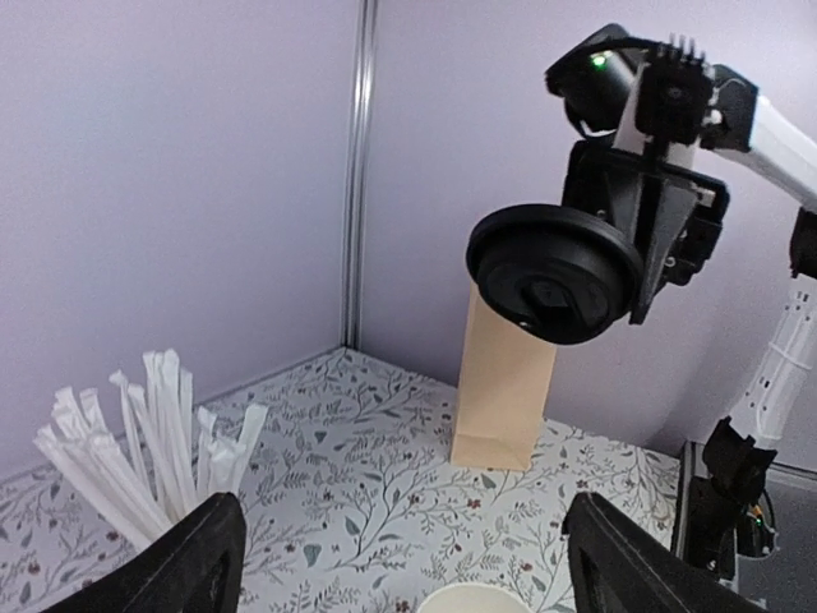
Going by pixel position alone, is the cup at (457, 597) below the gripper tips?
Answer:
Yes.
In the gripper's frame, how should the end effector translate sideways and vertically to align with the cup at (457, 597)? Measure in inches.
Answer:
1.5in right, 8.9in down.
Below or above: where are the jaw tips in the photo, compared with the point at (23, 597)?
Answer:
Above.
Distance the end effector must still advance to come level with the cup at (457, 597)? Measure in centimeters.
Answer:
8.6cm.
